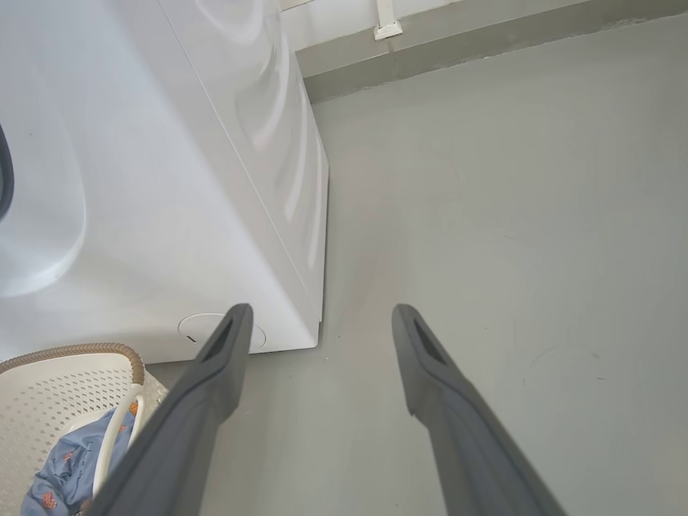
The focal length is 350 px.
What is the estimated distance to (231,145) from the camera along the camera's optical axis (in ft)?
0.942

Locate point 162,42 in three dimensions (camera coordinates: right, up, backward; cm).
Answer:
(-11.4, 13.6, -21.0)

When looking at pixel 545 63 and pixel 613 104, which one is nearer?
pixel 613 104

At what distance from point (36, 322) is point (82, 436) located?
0.158 metres

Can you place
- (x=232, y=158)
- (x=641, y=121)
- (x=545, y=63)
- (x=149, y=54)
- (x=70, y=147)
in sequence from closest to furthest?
(x=149, y=54), (x=70, y=147), (x=232, y=158), (x=641, y=121), (x=545, y=63)

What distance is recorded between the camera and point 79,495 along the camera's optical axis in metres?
0.366

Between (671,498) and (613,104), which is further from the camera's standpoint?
(613,104)

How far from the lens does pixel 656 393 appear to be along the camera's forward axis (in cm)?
36.3

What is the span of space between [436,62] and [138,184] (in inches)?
33.28

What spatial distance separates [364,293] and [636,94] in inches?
24.04

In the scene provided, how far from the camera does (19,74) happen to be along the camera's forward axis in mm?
198

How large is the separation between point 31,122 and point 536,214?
1.931 feet

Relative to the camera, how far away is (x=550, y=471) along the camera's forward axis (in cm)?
34.2

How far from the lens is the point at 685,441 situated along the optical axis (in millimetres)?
332

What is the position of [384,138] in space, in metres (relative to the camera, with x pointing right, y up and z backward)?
(0.084, 0.251, -0.759)

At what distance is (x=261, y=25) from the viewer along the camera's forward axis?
0.417 meters

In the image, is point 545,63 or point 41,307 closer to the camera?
point 41,307

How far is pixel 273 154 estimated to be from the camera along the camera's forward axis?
390 mm

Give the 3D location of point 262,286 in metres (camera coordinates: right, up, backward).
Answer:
(-0.082, -0.029, -0.350)

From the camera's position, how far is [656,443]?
1.104ft

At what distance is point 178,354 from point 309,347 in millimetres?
193

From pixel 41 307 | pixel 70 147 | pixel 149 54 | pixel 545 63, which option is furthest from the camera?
pixel 545 63

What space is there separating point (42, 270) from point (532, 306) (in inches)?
22.25
